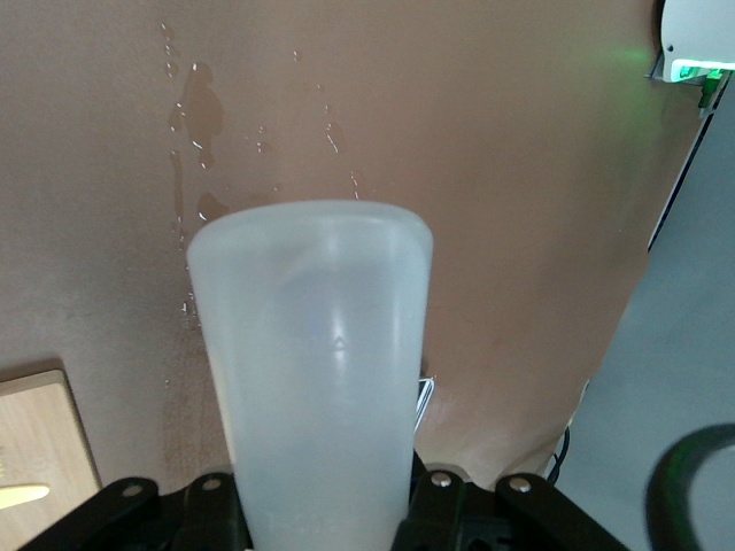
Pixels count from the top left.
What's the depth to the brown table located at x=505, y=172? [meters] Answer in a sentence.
Along the camera's viewing axis, the brown table located at x=505, y=172 is 0.467 m out.

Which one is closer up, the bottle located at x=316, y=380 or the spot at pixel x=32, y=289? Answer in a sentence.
Comparing the bottle located at x=316, y=380 with the spot at pixel x=32, y=289, the nearer to the camera is the bottle located at x=316, y=380.

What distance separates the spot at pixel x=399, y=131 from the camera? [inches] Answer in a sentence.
The distance between the lens and the spot at pixel x=399, y=131 is 14.7 in.

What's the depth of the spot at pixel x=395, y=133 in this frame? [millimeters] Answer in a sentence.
From the viewpoint of this photo, the spot at pixel x=395, y=133 is 372 mm away.

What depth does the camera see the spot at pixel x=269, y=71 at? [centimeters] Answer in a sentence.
From where the picture was taken, the spot at pixel x=269, y=71 is about 29.6 cm away.

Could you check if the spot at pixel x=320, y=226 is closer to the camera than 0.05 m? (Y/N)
N.

